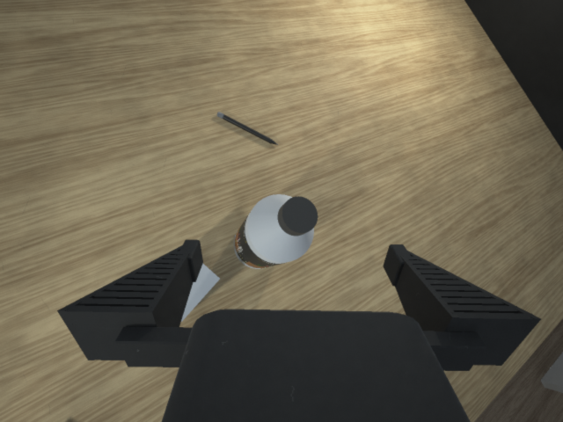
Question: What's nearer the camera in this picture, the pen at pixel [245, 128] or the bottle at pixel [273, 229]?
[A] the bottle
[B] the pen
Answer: A

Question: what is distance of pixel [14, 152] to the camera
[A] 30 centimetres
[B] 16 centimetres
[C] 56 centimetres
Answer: A

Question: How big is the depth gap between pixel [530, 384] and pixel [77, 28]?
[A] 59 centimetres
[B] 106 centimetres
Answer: B

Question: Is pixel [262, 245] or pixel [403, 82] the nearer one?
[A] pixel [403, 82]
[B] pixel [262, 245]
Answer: B

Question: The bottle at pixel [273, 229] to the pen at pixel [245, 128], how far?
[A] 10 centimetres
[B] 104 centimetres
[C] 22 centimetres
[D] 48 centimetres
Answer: C

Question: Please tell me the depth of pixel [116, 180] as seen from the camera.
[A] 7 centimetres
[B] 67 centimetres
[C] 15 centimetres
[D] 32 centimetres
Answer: D

